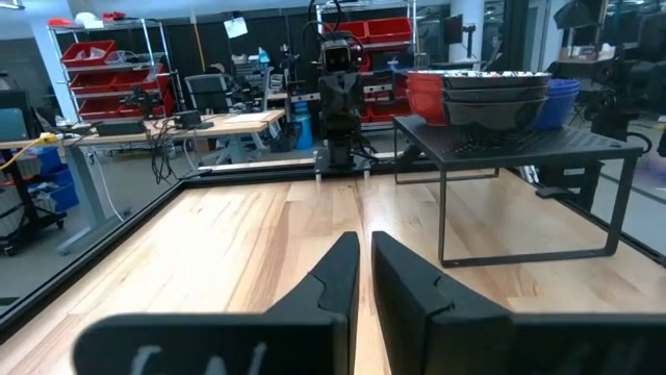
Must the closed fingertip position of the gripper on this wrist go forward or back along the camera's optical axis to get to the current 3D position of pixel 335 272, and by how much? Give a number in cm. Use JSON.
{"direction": "back", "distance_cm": 3.4}

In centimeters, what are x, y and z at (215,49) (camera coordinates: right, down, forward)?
(-147.6, -173.9, 412.7)

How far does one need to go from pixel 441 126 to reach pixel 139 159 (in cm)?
448.9

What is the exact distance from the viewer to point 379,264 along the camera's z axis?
0.09 m

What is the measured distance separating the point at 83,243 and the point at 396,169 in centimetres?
274.3

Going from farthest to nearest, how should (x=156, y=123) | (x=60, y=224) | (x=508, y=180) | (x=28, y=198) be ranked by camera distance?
(x=60, y=224) > (x=28, y=198) > (x=156, y=123) > (x=508, y=180)

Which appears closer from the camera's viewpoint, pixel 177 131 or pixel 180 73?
pixel 177 131

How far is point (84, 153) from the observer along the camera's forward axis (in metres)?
2.63

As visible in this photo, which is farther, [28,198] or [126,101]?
[126,101]

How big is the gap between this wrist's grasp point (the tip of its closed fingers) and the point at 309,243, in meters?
0.39

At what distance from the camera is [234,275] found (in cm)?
43.0

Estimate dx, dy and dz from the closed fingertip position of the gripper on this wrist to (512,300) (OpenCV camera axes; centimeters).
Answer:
(17.4, 9.5, 24.0)

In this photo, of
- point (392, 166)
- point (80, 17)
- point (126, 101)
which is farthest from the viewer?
point (80, 17)

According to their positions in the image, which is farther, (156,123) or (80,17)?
(80,17)

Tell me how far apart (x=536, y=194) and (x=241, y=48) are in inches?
167.56

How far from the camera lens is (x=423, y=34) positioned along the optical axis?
14.058 feet

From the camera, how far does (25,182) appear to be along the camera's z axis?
255.6 centimetres

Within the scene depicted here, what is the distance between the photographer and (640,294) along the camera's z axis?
344 millimetres

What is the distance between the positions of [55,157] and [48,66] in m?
1.81

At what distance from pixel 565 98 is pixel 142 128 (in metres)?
2.20

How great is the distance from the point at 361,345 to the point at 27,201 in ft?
10.75

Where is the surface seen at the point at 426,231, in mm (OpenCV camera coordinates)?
(134, 61, 502)

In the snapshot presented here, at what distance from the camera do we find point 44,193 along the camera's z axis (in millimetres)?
2721

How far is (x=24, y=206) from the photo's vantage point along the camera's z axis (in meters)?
2.53

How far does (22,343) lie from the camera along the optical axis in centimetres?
34.5

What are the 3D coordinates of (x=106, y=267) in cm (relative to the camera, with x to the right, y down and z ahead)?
(-32.6, 10.8, 47.4)

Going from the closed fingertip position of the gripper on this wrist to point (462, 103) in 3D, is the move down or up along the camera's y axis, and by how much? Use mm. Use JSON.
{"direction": "up", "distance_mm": 116}
